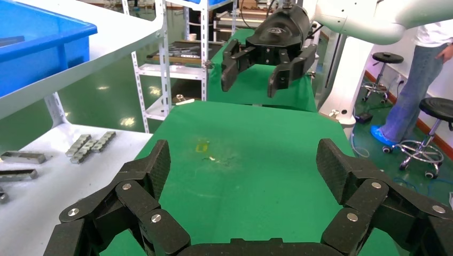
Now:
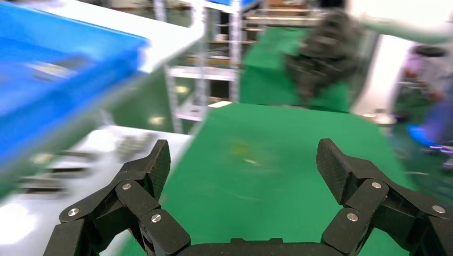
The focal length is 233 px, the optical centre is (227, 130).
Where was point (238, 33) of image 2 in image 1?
[207, 32]
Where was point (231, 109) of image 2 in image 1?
[195, 107]
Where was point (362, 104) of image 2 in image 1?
[327, 105]
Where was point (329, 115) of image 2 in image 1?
[294, 113]
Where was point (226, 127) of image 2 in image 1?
[190, 124]
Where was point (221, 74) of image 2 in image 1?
[192, 74]
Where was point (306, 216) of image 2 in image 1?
[267, 212]
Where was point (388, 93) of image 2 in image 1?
[351, 95]
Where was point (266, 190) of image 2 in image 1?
[227, 188]
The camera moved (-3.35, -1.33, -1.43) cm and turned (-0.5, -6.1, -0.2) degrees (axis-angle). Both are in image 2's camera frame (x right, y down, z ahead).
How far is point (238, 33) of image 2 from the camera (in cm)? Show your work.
In image 1: (207, 32)
Lens distortion: small
With the camera's turn undone = (207, 32) rotated by (0.5, 6.1, 0.2) degrees = (232, 30)
Shift in x = 232 - 238 = -6 px, too small to triangulate
Depth ≈ 137.2 cm
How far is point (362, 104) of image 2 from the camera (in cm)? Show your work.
In image 1: (327, 105)
Lens distortion: small
With the camera's turn undone = (327, 105) rotated by (0.5, 6.1, 0.2) degrees = (358, 102)
Shift in x = 358 - 362 = -4 px, too small to triangulate
Depth ≈ 173.4 cm
